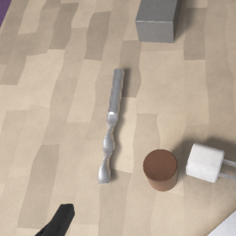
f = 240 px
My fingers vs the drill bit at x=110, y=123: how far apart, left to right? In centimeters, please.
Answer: 4.3cm left
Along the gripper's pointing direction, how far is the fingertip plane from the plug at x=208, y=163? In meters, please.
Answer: 0.052m
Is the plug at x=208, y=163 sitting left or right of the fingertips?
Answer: Right
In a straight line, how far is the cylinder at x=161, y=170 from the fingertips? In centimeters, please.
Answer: 4.5cm
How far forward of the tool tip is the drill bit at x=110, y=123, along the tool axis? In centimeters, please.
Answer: 10.7cm
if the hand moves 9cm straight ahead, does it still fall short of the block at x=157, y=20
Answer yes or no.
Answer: Yes
